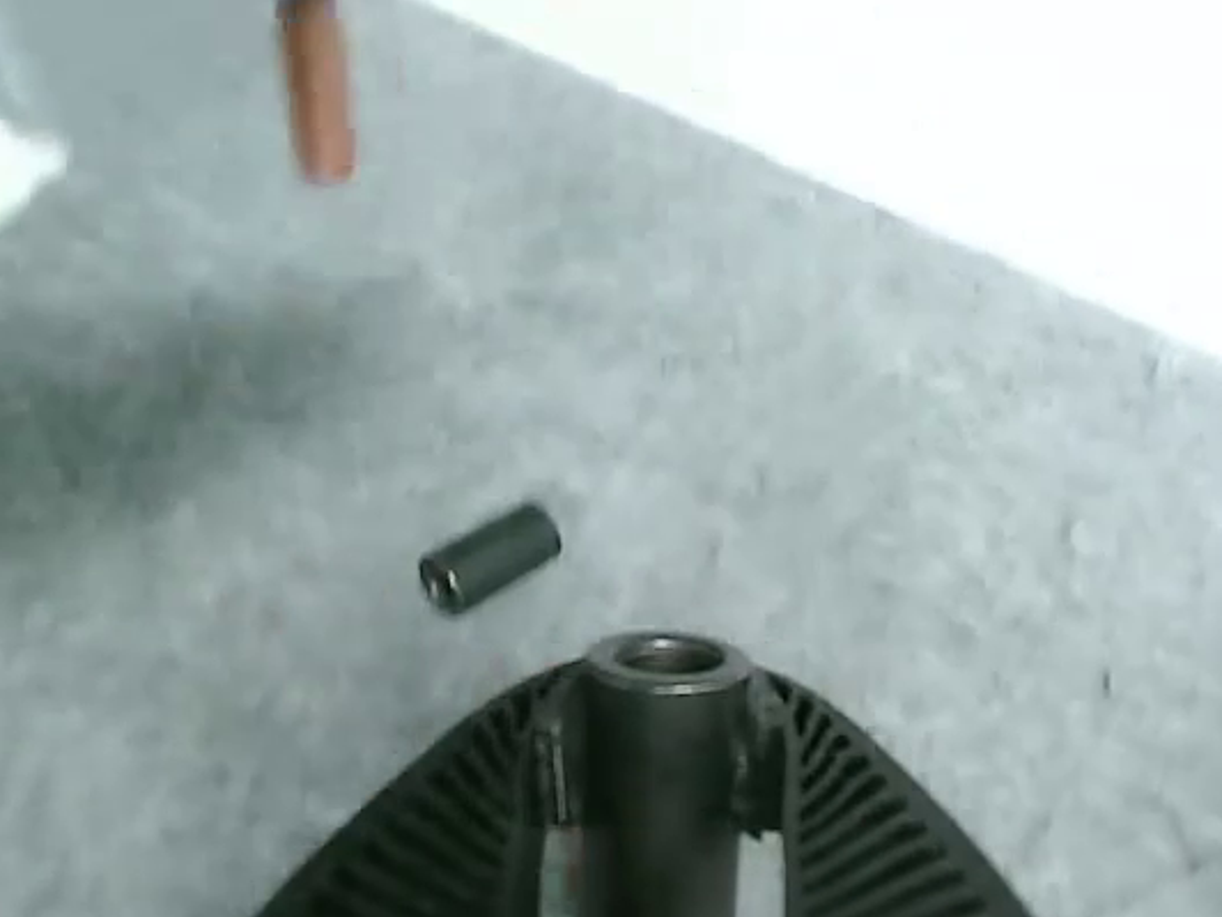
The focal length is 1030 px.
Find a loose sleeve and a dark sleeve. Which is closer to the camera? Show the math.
Loose sleeve: at (490, 557), depth ≈ 26.2 cm
Dark sleeve: at (653, 830), depth ≈ 11.4 cm
Comparison: 11.4 < 26.2
Closer: dark sleeve
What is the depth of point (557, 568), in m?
0.279
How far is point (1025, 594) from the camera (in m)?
0.302
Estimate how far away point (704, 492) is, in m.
0.313
